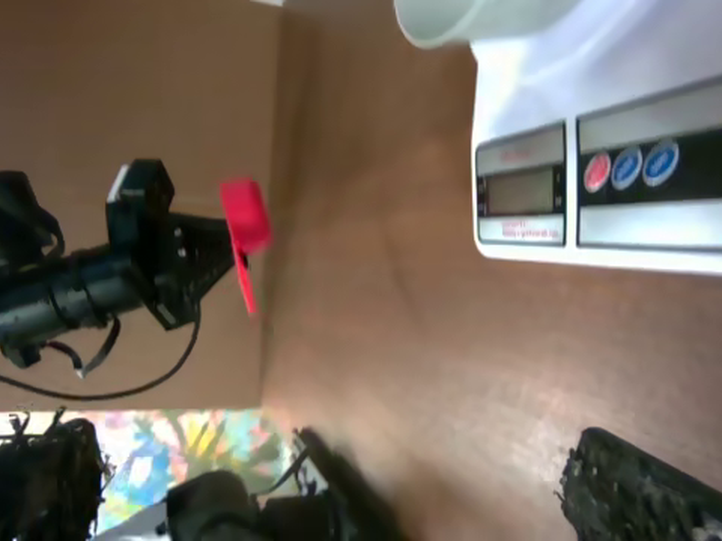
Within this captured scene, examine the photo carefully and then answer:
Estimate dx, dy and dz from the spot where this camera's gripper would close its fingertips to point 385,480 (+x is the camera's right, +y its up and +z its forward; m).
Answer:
(0.025, -0.146, 0.327)

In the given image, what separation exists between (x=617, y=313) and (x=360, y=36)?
428 millimetres

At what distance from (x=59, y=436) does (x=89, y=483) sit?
1.3cm

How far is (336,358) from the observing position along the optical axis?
556mm

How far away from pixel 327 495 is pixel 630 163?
38.5 centimetres

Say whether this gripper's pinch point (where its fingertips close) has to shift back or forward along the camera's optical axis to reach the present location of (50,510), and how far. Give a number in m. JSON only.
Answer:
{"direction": "back", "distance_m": 0.017}

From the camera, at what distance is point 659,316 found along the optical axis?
0.197 meters

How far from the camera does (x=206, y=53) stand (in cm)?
93.0

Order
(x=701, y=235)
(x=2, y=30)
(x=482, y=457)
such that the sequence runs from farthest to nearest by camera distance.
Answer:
1. (x=2, y=30)
2. (x=482, y=457)
3. (x=701, y=235)

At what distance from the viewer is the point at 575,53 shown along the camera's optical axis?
201mm

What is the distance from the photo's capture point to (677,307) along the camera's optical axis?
0.191 meters

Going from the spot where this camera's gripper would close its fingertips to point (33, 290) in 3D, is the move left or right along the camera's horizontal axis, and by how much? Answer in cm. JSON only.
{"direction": "left", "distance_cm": 22.9}

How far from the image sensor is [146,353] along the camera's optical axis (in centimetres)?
90.6

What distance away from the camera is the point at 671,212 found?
177mm

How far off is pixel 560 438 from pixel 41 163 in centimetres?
91.7

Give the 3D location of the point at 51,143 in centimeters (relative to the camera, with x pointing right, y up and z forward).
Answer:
(-54.3, 22.3, 82.9)

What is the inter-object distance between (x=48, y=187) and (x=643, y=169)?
0.925 metres

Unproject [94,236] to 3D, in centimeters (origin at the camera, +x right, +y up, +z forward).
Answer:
(-48.3, 6.1, 86.0)

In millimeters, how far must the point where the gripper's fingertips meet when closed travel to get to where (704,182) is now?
152

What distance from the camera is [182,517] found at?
37.4 cm

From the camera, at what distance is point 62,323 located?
13.63 inches

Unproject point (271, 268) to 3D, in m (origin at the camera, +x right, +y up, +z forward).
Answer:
(-0.169, 0.004, 0.914)

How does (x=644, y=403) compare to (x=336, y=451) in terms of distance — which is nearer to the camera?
(x=644, y=403)

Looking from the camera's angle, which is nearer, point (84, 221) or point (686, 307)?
point (686, 307)

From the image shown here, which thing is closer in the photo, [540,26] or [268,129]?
[540,26]

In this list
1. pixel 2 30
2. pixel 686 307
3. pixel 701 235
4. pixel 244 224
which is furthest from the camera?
pixel 2 30

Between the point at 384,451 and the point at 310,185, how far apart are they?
38.6cm
